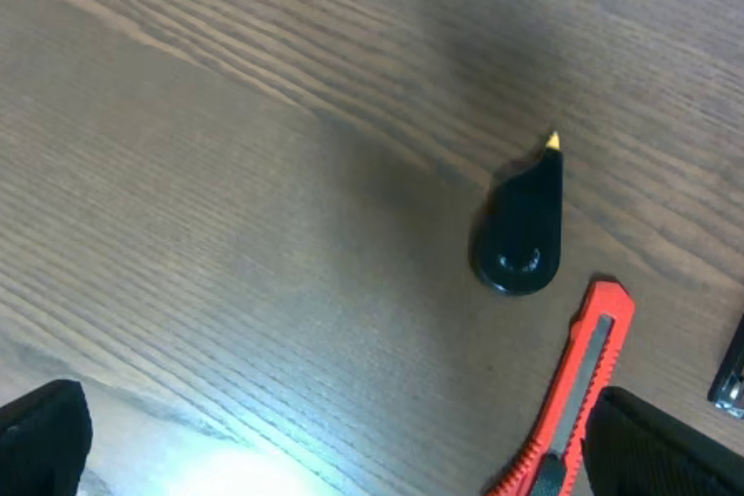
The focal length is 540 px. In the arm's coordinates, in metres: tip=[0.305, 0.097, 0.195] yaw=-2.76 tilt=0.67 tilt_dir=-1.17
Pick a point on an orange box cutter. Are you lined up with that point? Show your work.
Orange box cutter: at (531, 495)
Where the gripper would land if lowered vertically: (335, 364)
Offset right in the picture ≈ 0.100 m
Offset up in the picture ≈ -0.064 m
Picture right, in the arm's axes = (cos(yaw), sin(yaw)) = (cos(-2.76), sin(-2.76)) = (-0.928, -0.372)
Picture up, in the arm's axes = (-sin(yaw), cos(yaw)) = (0.372, -0.928)
Move = offset right · picture right + offset up · picture up = 0.100 · (-0.928, -0.372) + (-0.064) · (0.372, -0.928) = (-0.117, 0.022) m
Target = tip + move = (0.305, 0.097) + (-0.117, 0.022) = (0.188, 0.119) m
Length of the move = √((-0.117)² + 0.022²) = 0.119 m
Lined up (within 0.02 m)? 0.119 ≥ 0.02, so no
